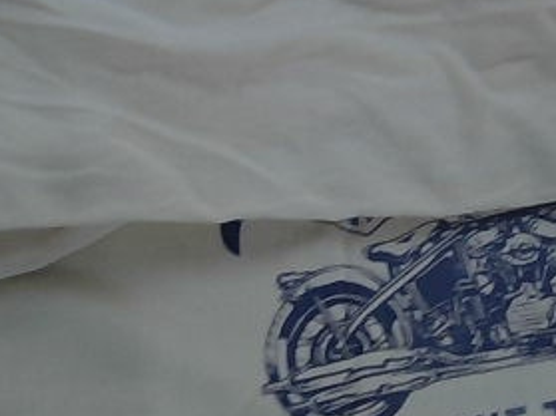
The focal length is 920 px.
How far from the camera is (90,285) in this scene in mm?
288

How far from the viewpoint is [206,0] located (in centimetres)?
31.0

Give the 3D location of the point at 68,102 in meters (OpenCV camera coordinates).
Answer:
(-0.066, -0.033, 0.299)

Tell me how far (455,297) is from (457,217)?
0.027 metres

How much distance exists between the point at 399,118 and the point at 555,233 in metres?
0.066

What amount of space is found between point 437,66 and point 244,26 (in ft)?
0.217

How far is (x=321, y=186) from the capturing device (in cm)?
30.4

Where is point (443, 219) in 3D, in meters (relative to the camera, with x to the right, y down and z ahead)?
(0.055, 0.004, 0.308)

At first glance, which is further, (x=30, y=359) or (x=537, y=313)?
(x=537, y=313)

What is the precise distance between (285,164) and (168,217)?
4.4 centimetres

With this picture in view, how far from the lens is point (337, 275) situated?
299 millimetres

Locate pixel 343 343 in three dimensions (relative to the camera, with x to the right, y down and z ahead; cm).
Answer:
(2.1, 4.4, 29.6)

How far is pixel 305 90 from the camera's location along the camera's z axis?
309 millimetres

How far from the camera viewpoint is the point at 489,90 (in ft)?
1.033

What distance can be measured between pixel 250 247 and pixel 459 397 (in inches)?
3.31

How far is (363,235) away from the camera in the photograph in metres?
0.303

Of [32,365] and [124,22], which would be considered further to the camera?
[124,22]

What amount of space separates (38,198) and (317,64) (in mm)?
101

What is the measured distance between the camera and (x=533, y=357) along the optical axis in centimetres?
30.3

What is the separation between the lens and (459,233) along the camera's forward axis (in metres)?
0.308
